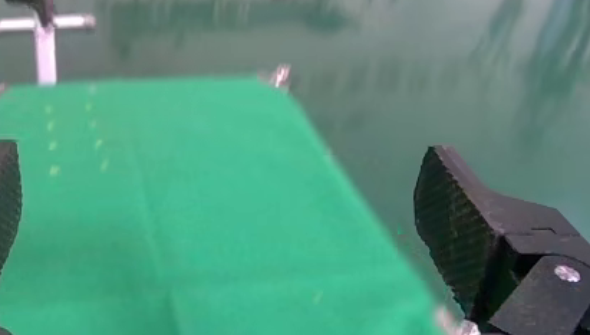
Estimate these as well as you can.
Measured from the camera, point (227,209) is 0.96 m away.
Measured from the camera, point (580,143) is 2.86 m away.
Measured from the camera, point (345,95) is 2.97 m away.
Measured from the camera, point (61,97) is 1.17 m away.
